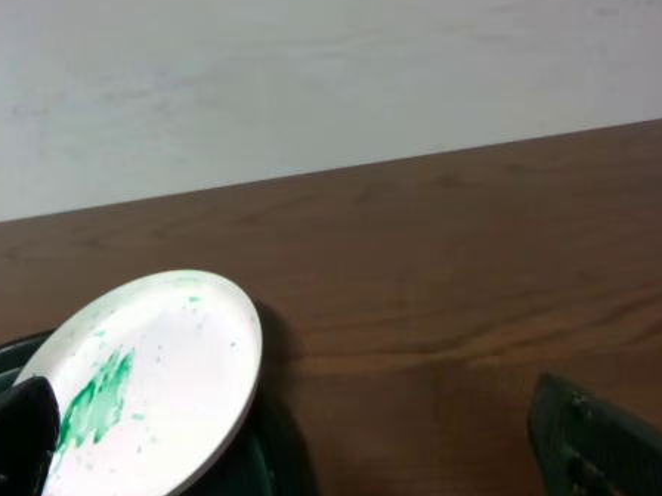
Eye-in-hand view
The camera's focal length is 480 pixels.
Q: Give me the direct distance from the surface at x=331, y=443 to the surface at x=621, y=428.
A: 22.1 cm
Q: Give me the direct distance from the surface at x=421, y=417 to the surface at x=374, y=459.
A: 3.9 cm
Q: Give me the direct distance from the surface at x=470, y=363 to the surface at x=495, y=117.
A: 36.0 cm
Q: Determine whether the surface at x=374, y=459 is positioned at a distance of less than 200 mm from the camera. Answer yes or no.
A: No
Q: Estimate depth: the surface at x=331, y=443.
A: 27.5 cm
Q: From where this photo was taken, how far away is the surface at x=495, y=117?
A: 57.5 cm
